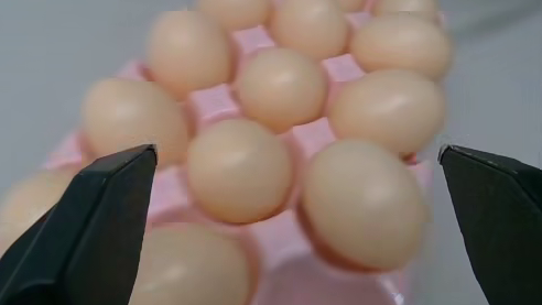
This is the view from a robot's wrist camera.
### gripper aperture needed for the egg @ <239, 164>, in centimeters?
3.9

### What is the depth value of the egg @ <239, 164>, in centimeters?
15.0

